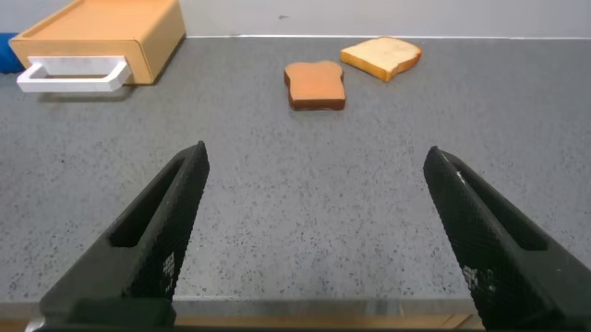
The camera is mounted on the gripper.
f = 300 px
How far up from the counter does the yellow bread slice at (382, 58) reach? 20 mm
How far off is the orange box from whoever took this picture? 468 mm
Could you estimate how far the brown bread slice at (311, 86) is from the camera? 456 mm
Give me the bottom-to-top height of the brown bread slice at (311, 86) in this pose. 23 mm
